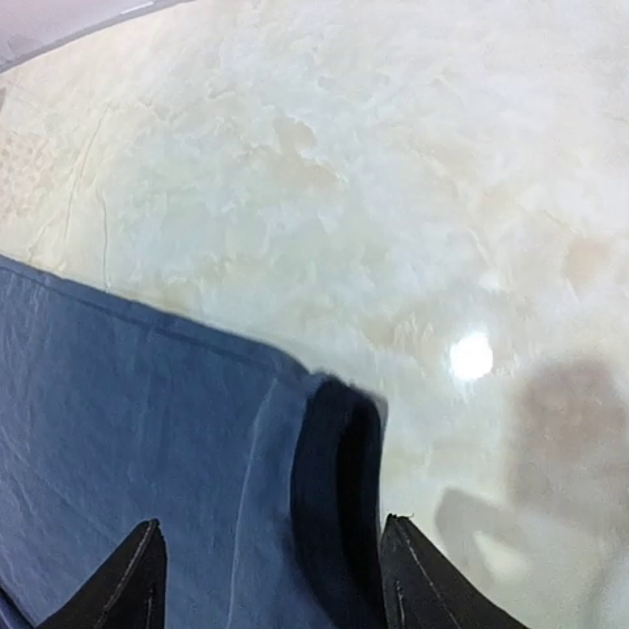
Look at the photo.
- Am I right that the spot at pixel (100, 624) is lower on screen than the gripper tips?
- Yes.
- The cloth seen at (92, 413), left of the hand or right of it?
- Left, that's it.
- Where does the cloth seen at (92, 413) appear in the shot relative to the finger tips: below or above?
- The cloth seen at (92, 413) appears above the finger tips in the shot.
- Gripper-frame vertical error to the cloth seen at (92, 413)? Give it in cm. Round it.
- Move the gripper 6 cm down.
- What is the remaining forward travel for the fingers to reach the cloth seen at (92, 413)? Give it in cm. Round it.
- About 13 cm, forward only.
